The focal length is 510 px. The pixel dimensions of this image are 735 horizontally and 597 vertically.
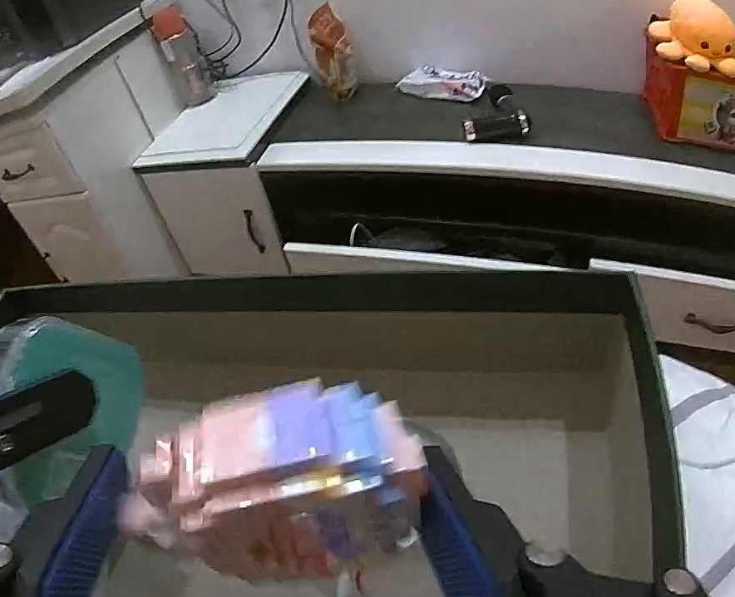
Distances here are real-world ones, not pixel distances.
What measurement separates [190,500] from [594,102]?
1.128 meters

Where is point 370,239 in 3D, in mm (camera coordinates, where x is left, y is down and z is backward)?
(-7, -118, -1019)

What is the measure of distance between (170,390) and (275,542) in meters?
0.151

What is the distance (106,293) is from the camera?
20.2 centimetres

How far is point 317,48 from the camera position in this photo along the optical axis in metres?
1.027

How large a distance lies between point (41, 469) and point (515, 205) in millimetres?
865

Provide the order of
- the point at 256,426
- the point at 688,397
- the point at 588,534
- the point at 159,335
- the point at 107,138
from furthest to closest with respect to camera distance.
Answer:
the point at 107,138 > the point at 159,335 > the point at 688,397 > the point at 588,534 > the point at 256,426

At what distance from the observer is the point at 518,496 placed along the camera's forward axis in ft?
0.551

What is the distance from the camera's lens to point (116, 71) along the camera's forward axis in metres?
0.943

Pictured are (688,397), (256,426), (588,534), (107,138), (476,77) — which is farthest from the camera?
(476,77)

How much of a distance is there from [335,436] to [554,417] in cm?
12.8

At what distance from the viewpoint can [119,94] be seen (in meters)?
0.963

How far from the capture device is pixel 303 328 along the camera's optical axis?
198mm

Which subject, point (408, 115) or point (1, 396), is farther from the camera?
point (408, 115)

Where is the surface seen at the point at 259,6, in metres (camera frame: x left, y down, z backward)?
(0.222, -0.698, -1.059)

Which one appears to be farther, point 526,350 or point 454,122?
point 454,122

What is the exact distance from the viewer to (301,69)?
1177 millimetres

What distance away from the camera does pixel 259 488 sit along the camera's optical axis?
3.10 inches

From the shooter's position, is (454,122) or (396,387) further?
(454,122)

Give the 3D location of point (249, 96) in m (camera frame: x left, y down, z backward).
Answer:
(0.261, -0.483, -1.128)

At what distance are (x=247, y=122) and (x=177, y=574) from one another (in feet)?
3.343

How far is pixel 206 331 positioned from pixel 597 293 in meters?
0.153

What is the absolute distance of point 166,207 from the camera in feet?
3.635
